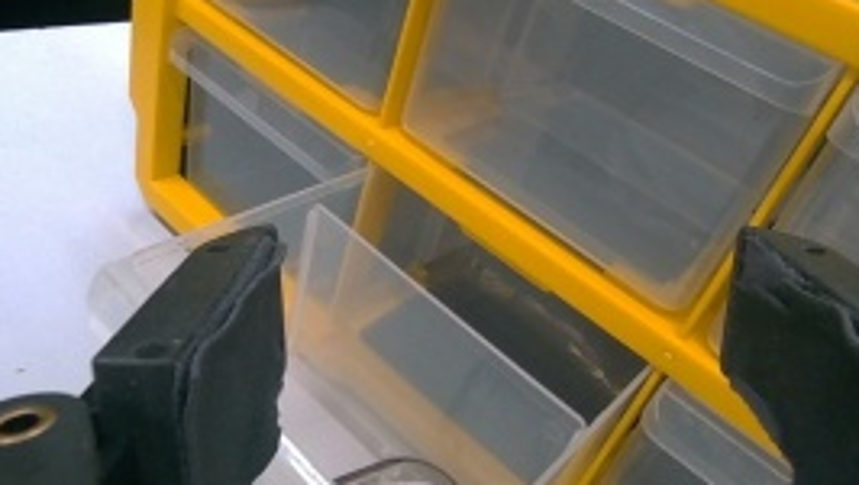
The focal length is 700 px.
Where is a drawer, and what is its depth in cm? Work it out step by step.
Pixel: (608, 98)
Opposite edges: (428, 32), (761, 190)
Size in the image = sqrt((761 - 428)**2 + (190 - 32)**2) = 369 px
True size ~ 11.1 cm
Distance from the camera = focal length * true size / size in the image = 700 * 11.1 / 369 = 21.1 cm
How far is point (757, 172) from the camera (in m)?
0.17
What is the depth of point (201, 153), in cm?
33.0
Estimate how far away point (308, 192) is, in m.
0.23
